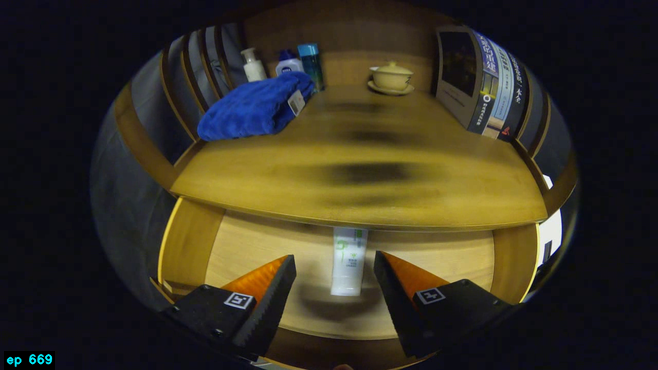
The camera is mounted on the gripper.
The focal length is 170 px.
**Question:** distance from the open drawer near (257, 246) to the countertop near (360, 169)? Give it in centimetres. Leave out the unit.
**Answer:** 19.6

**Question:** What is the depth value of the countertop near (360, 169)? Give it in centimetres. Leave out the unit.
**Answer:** 15.9

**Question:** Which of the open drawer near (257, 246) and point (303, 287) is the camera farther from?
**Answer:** open drawer near (257, 246)

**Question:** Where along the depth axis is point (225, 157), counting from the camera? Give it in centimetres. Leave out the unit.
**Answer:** 19.7

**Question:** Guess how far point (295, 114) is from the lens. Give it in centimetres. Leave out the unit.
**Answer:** 22.9

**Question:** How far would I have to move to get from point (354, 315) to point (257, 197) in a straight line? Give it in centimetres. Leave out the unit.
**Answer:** 20.4

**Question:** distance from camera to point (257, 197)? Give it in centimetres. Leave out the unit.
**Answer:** 15.3

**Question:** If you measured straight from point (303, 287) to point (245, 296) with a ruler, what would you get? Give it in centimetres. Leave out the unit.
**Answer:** 15.1

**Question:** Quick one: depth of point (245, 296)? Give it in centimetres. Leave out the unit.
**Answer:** 6.2

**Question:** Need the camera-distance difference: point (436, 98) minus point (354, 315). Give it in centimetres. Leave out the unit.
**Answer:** 10.2

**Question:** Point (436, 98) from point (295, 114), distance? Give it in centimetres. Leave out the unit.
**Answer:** 30.3

